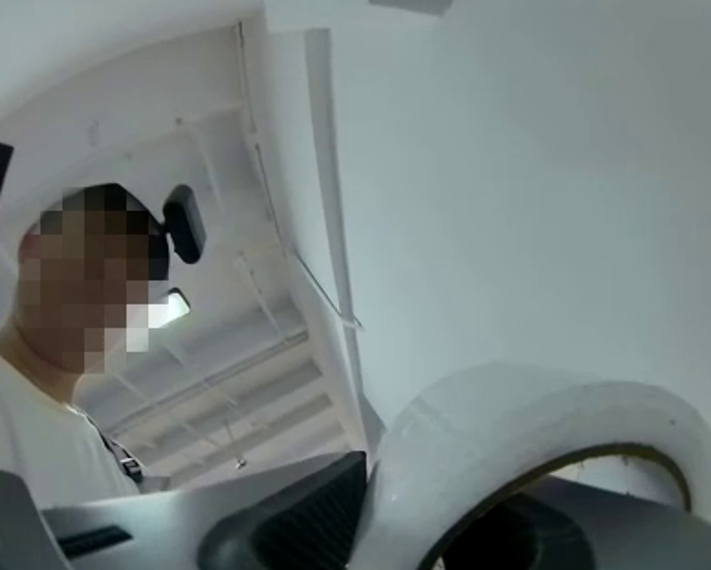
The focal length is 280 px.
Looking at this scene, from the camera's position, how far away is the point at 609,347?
332 mm

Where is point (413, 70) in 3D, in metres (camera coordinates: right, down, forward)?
(0.110, -0.469, 0.522)

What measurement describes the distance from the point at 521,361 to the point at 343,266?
1027mm

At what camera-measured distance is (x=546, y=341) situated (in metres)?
0.46

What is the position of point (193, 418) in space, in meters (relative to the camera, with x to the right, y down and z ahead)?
(-2.408, 1.854, 3.499)

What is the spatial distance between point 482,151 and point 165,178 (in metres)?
2.19

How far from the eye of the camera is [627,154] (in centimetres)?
23.4

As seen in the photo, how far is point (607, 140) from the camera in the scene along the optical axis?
0.25 meters

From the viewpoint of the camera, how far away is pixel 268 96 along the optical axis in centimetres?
130.4

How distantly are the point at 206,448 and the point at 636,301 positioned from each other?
5.44 metres

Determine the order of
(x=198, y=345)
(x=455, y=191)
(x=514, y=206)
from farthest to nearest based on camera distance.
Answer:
(x=198, y=345) > (x=455, y=191) > (x=514, y=206)

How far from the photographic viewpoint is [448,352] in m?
0.84

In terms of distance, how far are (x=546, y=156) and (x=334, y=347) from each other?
87.64 inches

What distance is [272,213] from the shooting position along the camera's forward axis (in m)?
2.34

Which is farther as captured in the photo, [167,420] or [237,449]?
[237,449]

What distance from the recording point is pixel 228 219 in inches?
89.37

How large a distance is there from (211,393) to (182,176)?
2.80 meters

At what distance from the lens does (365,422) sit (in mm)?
2882

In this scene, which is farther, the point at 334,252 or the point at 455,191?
the point at 334,252

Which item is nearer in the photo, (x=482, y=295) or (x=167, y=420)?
(x=482, y=295)

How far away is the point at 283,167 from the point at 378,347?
45.22 inches

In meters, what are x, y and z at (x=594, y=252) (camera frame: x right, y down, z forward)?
(0.351, -0.060, 0.322)

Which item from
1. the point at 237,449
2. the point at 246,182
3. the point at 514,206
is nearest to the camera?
the point at 514,206
